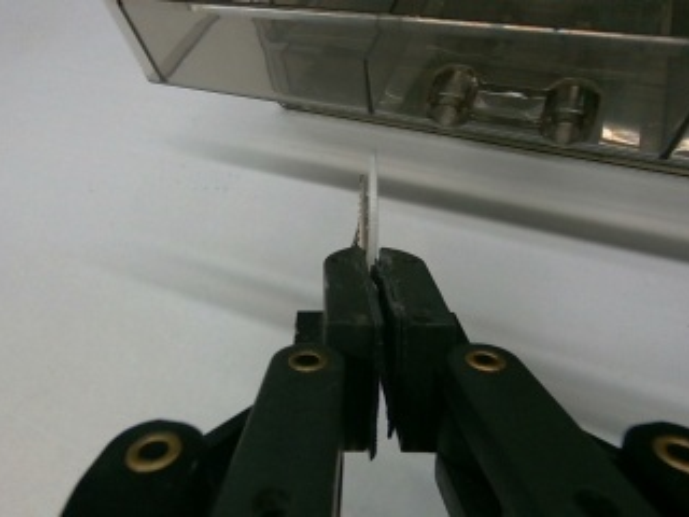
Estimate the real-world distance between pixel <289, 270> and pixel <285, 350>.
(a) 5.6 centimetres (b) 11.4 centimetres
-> (b)
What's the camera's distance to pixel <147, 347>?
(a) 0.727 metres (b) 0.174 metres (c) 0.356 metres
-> (b)
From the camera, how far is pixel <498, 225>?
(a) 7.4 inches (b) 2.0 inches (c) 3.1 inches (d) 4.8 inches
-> (a)
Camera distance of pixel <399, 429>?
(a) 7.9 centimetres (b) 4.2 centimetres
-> (a)
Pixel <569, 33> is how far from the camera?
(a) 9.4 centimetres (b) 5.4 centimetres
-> (a)
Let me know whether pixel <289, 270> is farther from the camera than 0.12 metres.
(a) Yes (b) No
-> (a)
